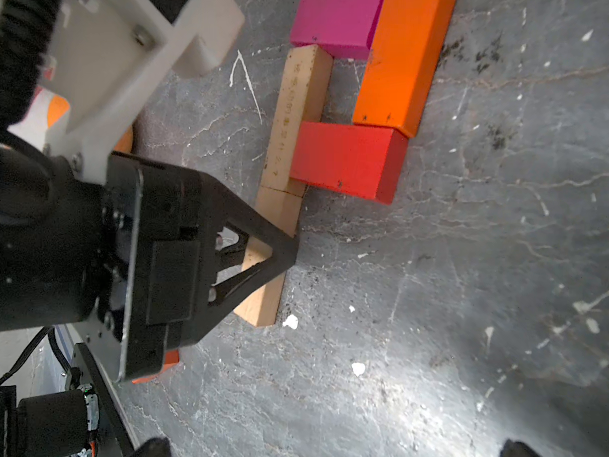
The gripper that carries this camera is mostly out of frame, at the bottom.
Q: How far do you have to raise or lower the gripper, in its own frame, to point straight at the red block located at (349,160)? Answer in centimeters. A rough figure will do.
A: Up by 6 centimeters.
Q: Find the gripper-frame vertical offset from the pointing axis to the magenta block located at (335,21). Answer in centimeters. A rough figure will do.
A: Up by 11 centimeters.
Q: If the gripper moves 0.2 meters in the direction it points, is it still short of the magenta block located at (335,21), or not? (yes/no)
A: no
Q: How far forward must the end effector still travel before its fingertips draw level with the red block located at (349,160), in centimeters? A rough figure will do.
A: 10 centimeters.
